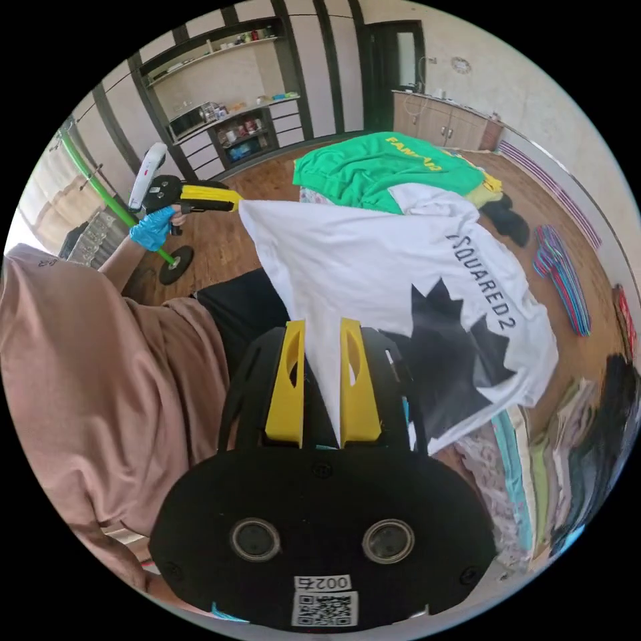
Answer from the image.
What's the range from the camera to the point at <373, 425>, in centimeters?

6cm

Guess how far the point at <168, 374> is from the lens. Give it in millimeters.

185mm

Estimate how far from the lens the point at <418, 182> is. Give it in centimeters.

46cm

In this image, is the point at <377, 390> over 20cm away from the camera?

No

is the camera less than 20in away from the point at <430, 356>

Yes

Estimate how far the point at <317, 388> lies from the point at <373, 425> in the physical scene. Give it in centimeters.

21cm

